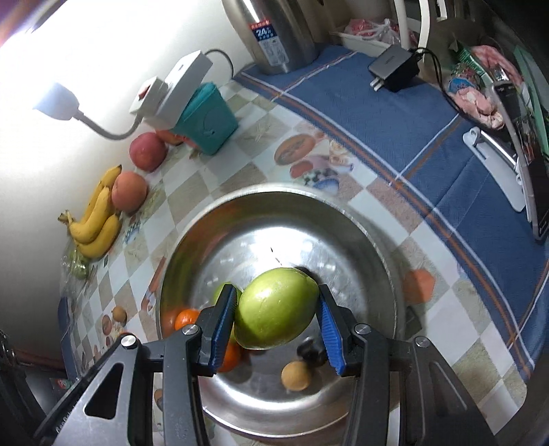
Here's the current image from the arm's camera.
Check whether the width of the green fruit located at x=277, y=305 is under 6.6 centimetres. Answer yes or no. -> yes
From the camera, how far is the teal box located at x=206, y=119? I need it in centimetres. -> Around 23.7 centimetres.
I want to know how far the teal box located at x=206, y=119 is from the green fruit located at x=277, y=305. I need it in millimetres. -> Roughly 251 millimetres in a straight line.
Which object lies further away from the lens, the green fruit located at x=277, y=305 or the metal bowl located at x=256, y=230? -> The metal bowl is further.
